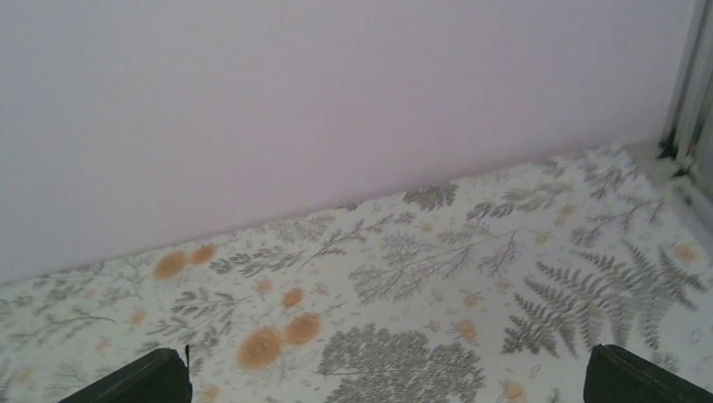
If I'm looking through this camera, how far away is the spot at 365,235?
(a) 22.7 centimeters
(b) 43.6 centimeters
(b) 43.6 centimeters
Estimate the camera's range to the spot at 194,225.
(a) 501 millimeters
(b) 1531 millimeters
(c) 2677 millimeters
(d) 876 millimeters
(a) 501 millimeters
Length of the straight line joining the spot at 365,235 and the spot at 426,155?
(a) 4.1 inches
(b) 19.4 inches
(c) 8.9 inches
(a) 4.1 inches
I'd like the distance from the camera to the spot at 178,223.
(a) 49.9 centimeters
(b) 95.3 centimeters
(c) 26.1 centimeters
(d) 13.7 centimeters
(a) 49.9 centimeters
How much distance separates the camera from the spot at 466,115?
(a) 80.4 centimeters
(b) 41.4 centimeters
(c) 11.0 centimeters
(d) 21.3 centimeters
(b) 41.4 centimeters
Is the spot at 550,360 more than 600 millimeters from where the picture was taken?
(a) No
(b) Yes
(a) No
